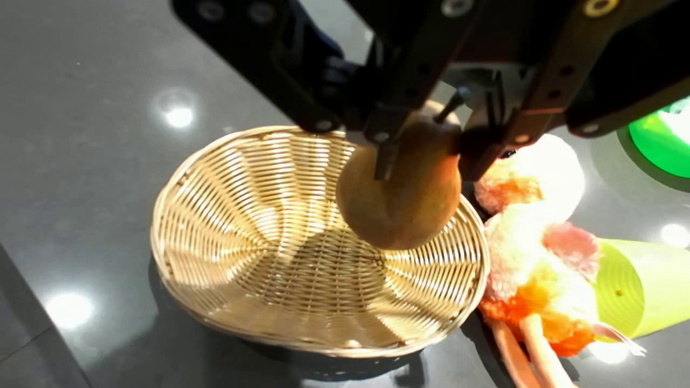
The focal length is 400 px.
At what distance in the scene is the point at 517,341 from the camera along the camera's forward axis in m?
0.301

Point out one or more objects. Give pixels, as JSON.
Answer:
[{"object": "tan woven basket", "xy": [226, 220]}, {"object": "pear", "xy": [402, 210]}]
